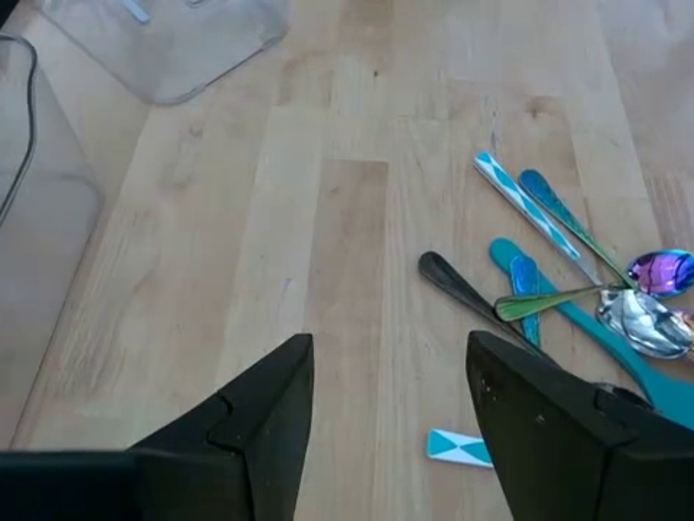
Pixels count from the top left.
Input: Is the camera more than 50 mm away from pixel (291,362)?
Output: Yes
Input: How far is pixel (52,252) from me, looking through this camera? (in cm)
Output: 30.3 cm
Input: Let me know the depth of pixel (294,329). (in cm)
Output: 28.1 cm
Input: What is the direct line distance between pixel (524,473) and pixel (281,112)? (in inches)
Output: 13.1 in
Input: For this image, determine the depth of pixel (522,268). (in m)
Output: 0.294 m
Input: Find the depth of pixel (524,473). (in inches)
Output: 3.1 in
